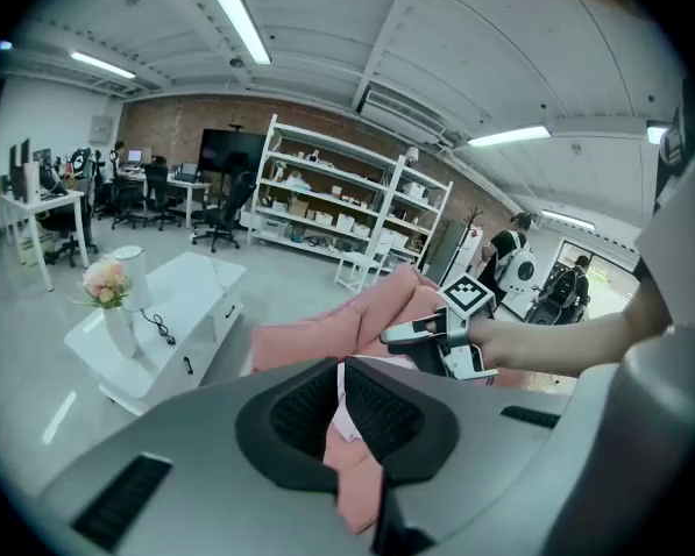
> whats closer to the camera point (466, 241) or the spot at (355, 320)
The spot at (355, 320)
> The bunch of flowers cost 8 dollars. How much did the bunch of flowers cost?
The bunch of flowers cost 8 dollars.
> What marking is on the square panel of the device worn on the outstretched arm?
It has a black-and-white blocky square marker pattern.
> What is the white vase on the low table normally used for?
Holding flowers
> need distance the spot at (355, 320) to point (444, 340)
Measure in meters. Round it.
0.5 m
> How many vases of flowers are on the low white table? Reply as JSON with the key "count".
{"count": 1}
